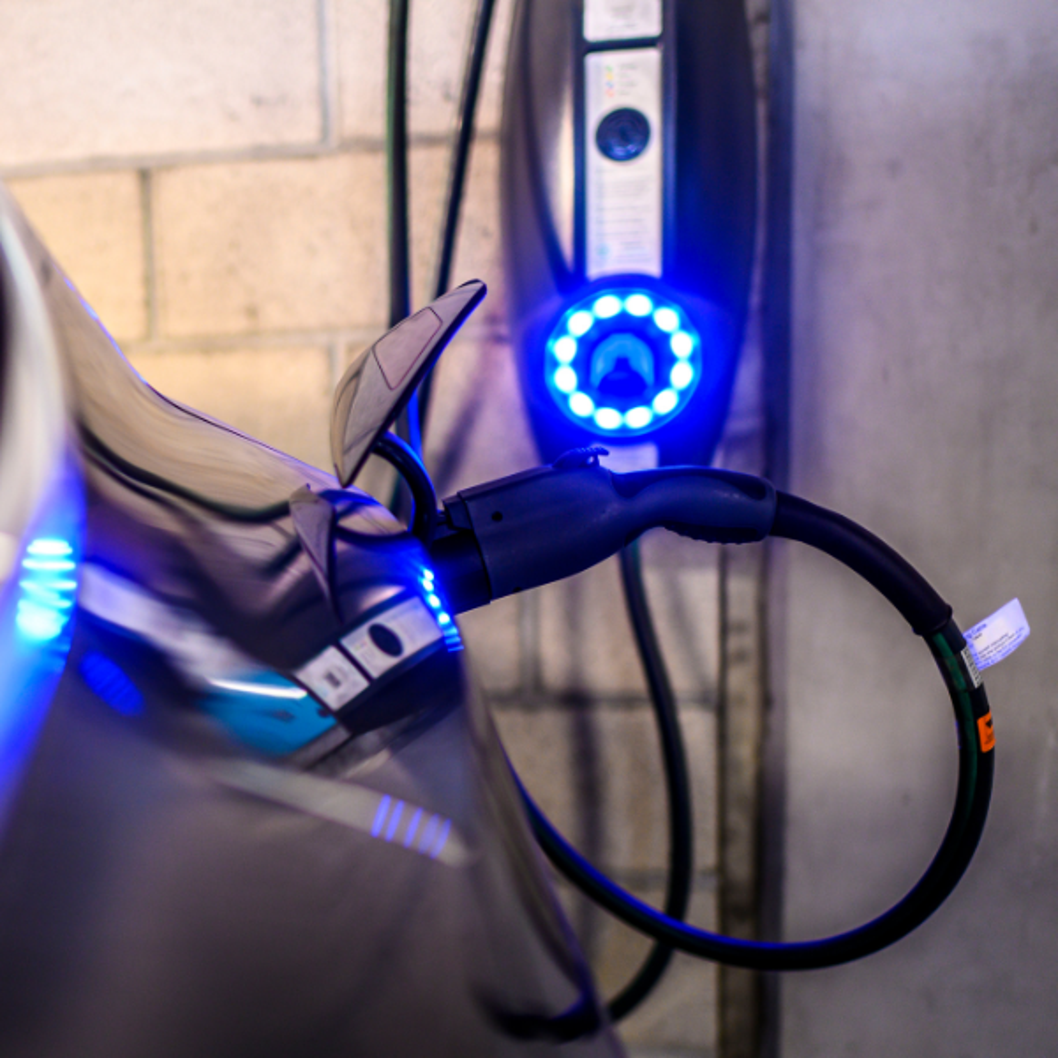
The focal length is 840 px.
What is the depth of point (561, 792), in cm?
89.4
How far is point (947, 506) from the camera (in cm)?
79.8
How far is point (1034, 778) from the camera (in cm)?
80.0
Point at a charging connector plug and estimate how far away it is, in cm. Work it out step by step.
Location: (582, 522)
Edge pixels: (431, 551), (769, 487)
Span in the image = √((769 - 431)² + (551 - 487)²) = 344 px
Actual span ≈ 19.1 cm
Distance from the camera = focal length · actual span / span in the image = 840 · 19.1 / 344 = 46.6 cm
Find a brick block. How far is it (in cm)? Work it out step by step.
Location: (270, 245)
Edge pixels: (157, 260), (383, 231)
Span in the image = √((383 - 157)² + (260 - 231)²) = 228 px
Actual span ≈ 24.4 cm
Distance from the camera = focal length · actual span / span in the image = 840 · 24.4 / 228 = 89.9 cm
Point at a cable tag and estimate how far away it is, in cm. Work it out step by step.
Location: (998, 635)
Edge pixels: (974, 660), (1023, 610)
Span in the image = √((1023 - 974)² + (660 - 610)²) = 70 px
Actual span ≈ 4.7 cm
Distance from the camera = focal length · actual span / span in the image = 840 · 4.7 / 70 = 56.4 cm
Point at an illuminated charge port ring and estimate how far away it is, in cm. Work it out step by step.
Location: (623, 362)
Edge pixels: (547, 387), (700, 337)
Span in the image = √((700 - 547)² + (387 - 337)²) = 161 px
Actual span ≈ 13.7 cm
Distance from the camera = focal length · actual span / span in the image = 840 · 13.7 / 161 = 71.5 cm
